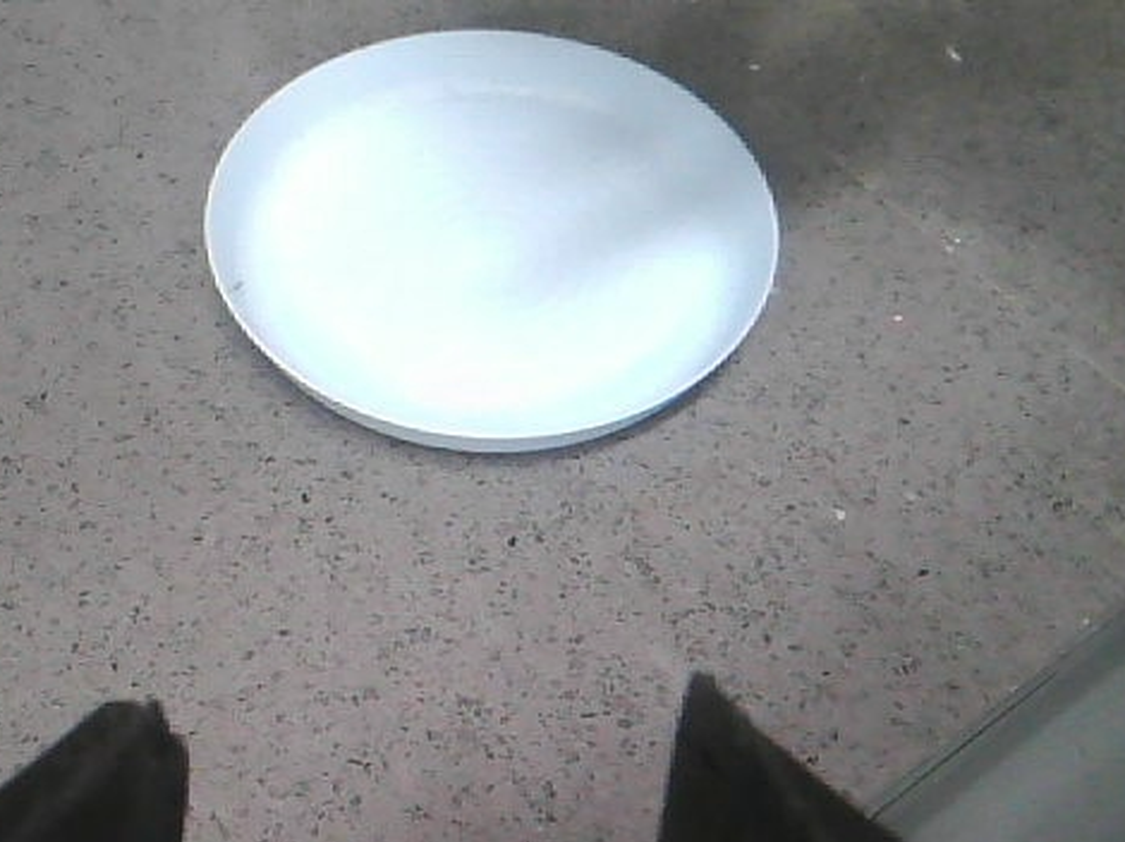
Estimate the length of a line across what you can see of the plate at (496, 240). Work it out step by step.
Physical span ≈ 18.1 cm
Edges: (207, 241), (776, 241)
Span in pixels = 776 − 207 = 569 px
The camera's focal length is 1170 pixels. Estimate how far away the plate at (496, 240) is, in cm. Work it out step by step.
Distance = focal length × physical span ÷ span in pixels = 1170 × 18.1 ÷ 569 = 37.2 cm
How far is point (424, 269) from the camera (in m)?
0.386
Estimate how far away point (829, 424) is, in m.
0.360
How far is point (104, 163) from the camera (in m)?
0.417
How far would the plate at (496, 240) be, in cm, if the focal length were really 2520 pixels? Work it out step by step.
Distance = focal length × physical span ÷ span in pixels = 2520 × 18.1 ÷ 569 = 80.2 cm
